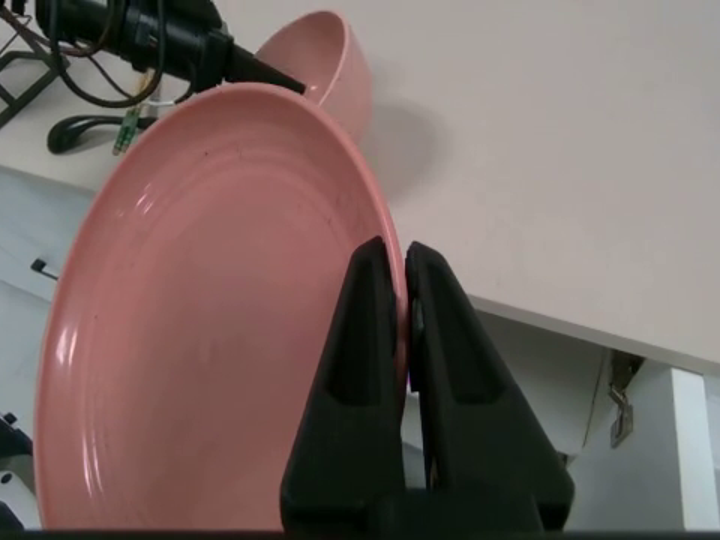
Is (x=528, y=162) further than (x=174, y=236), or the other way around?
(x=528, y=162)

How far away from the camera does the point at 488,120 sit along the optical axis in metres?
0.418

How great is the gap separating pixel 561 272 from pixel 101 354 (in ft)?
0.882

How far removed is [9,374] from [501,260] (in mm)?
1541

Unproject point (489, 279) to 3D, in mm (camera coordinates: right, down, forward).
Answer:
(86, 7, 328)

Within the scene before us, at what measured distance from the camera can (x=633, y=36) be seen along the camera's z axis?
446 mm

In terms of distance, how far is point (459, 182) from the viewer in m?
0.385

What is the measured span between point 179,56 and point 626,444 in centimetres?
45.4

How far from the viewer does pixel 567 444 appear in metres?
0.589

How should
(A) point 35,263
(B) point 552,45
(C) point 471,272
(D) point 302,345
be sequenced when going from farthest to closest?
(A) point 35,263
(B) point 552,45
(C) point 471,272
(D) point 302,345

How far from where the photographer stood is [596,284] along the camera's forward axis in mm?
310

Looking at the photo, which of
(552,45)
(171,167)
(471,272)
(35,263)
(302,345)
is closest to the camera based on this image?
(302,345)

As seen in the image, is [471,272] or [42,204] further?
[42,204]

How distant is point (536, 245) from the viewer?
1.105 feet

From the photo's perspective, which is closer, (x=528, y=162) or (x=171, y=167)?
(x=171, y=167)

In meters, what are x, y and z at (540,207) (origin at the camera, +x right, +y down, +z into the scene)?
(0.130, -0.045, 0.355)

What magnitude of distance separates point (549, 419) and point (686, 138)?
1.233ft

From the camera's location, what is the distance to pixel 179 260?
196 millimetres

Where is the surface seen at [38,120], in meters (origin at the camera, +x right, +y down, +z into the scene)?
(-0.385, -0.178, 0.581)

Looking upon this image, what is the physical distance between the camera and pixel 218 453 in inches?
6.60

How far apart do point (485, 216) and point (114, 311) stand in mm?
255

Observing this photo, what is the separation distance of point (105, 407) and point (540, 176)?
322 millimetres

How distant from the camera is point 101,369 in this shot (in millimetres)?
198
